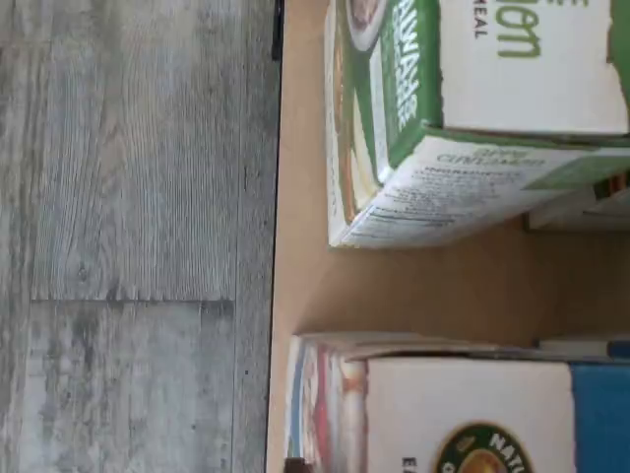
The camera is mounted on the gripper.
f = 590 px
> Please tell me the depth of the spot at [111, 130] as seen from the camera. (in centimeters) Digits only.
40.9
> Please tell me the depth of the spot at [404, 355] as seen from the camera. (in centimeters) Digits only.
11.9
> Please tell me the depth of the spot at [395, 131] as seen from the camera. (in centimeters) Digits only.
14.8
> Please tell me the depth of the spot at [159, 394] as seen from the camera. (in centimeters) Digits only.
38.6
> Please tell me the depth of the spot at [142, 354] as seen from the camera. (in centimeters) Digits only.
38.9
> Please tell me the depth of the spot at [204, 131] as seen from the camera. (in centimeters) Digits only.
41.3
